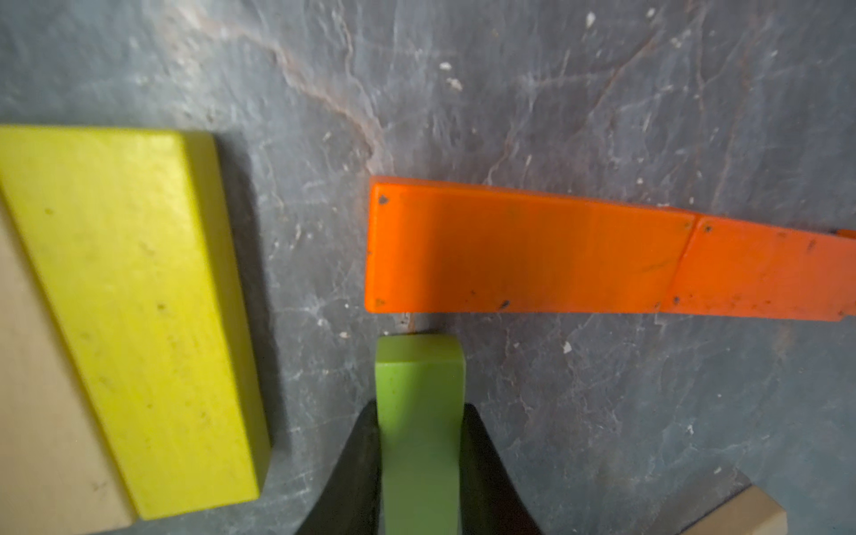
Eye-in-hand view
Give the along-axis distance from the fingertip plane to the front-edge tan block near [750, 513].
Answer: 30 mm
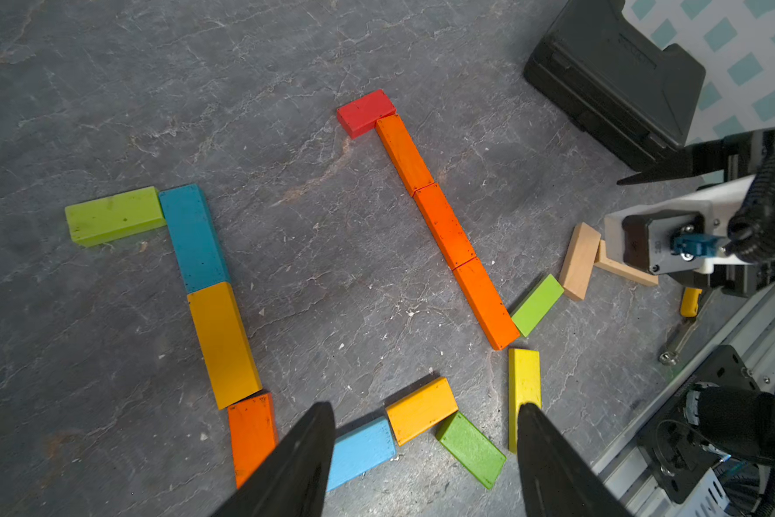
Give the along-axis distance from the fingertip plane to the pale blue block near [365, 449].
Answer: 84 mm
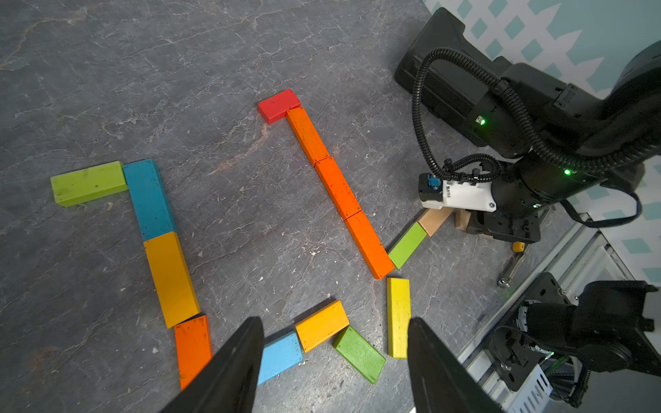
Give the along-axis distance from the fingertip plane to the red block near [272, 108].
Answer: 305 mm
